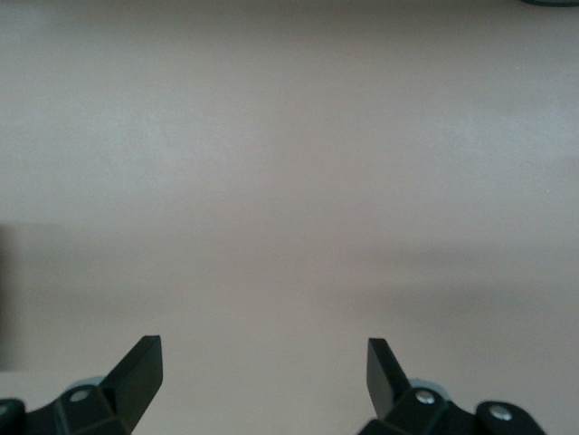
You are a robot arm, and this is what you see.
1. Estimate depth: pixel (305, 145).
21.5 inches
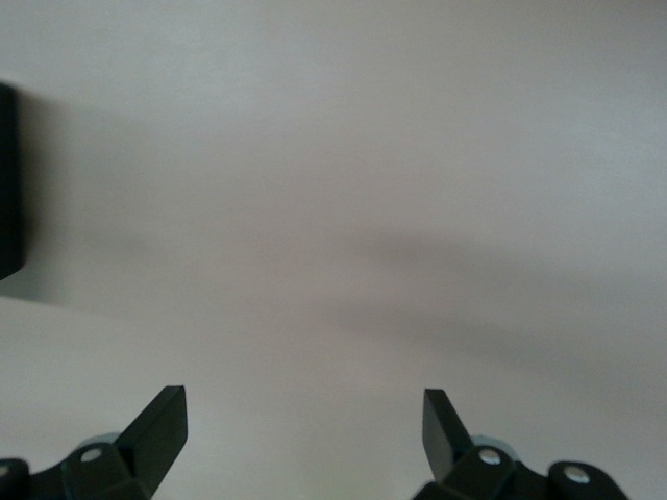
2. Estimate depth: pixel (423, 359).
20.6 inches
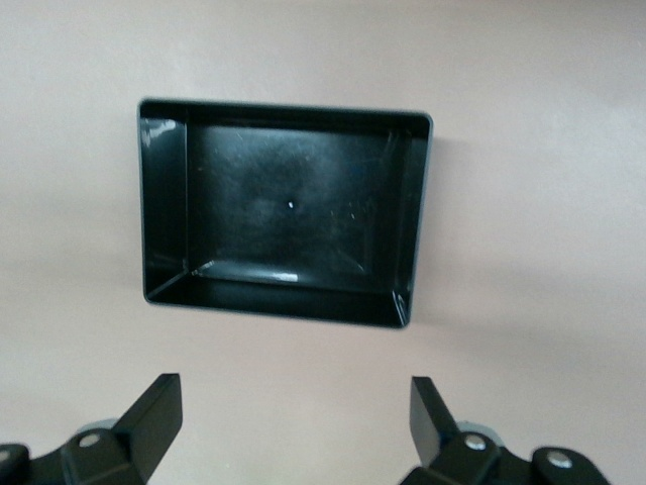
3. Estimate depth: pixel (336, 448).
23.9 inches
